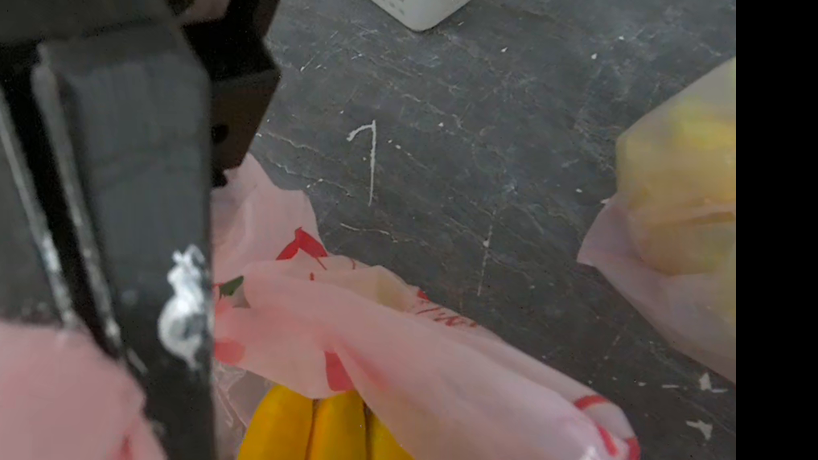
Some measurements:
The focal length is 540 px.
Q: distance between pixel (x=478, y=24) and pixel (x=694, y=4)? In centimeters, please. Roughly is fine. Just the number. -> 14
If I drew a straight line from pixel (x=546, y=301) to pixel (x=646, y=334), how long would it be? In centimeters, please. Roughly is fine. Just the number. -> 5
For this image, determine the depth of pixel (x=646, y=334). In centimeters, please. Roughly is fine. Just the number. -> 38
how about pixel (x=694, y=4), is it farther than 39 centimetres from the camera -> Yes
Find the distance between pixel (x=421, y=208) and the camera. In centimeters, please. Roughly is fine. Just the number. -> 40
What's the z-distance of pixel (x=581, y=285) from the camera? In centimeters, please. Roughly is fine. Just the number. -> 39
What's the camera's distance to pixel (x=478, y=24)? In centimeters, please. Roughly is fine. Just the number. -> 48
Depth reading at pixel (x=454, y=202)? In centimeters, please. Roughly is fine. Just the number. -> 41
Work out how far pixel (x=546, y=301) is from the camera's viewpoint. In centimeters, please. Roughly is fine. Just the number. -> 38
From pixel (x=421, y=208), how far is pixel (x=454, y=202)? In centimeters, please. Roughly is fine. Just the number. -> 2
